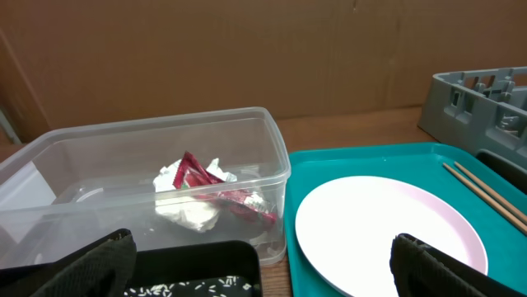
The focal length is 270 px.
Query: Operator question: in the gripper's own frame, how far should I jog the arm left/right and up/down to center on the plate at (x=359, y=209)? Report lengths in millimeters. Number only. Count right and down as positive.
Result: [120, 144]
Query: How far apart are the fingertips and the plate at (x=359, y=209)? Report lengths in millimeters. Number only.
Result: 272
